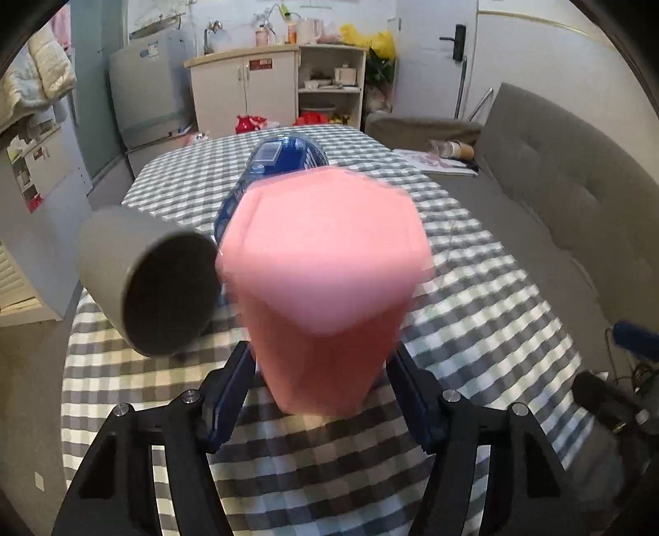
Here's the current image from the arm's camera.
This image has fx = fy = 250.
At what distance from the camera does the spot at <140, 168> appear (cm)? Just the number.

136.4

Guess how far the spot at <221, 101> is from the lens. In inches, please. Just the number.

50.2

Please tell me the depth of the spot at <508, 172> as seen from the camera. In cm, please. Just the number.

71.6

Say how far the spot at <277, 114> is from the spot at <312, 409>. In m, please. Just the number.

1.829

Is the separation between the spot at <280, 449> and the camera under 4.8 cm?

No.

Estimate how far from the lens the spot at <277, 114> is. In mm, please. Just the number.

1448

